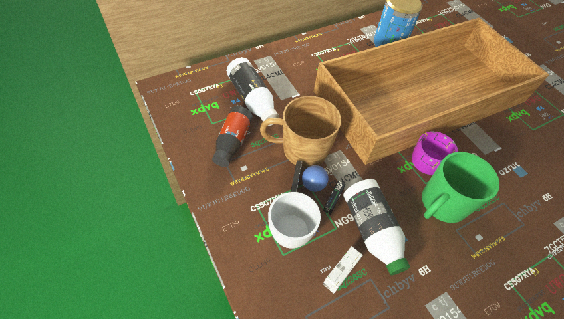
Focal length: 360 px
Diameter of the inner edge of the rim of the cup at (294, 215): 6.7 cm
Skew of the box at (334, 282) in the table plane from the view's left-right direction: 49 degrees
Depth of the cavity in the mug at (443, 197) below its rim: 7.9 cm
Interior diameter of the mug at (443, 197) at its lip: 7.9 cm
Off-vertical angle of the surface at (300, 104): 2 degrees
